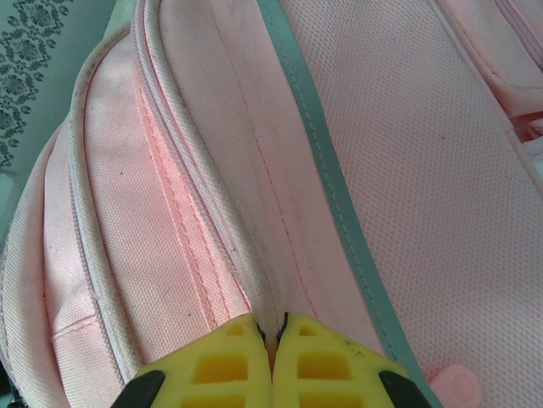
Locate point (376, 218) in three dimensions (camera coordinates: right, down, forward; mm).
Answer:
(62, 6, 197)

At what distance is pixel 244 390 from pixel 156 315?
0.127m

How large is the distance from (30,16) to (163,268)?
0.576 m

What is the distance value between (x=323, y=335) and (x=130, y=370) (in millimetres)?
126

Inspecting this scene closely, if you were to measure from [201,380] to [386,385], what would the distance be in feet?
0.112

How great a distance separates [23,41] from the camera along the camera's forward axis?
519 mm

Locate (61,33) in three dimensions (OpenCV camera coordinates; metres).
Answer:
(-0.354, -0.292, 0.555)

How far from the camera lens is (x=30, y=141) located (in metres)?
0.565

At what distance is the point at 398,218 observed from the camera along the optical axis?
19.8 centimetres

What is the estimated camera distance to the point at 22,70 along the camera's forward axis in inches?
20.81

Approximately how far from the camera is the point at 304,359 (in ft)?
0.227

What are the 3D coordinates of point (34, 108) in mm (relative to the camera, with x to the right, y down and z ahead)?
(-399, -167, 555)

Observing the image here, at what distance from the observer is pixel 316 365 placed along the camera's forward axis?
70mm

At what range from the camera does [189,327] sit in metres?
0.164

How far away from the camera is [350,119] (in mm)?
205

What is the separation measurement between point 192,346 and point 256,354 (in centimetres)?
1.5

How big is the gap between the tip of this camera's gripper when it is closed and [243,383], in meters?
0.035

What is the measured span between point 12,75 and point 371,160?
595 mm

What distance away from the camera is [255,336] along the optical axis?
7.7 centimetres
